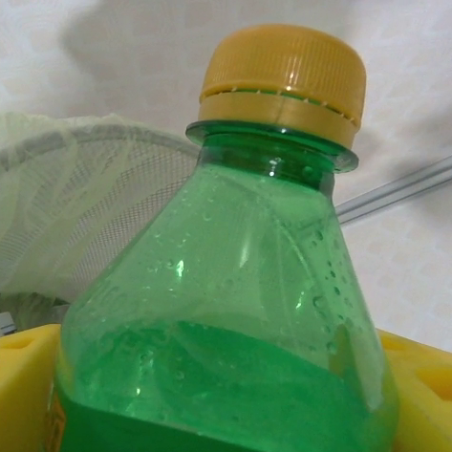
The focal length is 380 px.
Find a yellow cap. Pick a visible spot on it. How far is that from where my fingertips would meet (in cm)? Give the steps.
Where the fingertips would meet: pixel (200, 344), depth: about 9.5 cm
Yellow cap: pixel (294, 76), depth: about 7.0 cm
Ahead = object depth - fingertip depth = 7.0 - 9.5 = -2.5 cm
Right of the fingertips: about 1.8 cm
Down from the fingertips: about -5.8 cm
Straight-line distance = sqrt(ahead^2 + right^2 + down^2) = sqrt((-2.5)^2 + 1.8^2 + (-5.8)^2) = 6.6 cm
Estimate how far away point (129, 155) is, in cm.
20.0
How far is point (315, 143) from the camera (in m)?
0.073
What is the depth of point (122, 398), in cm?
6.3
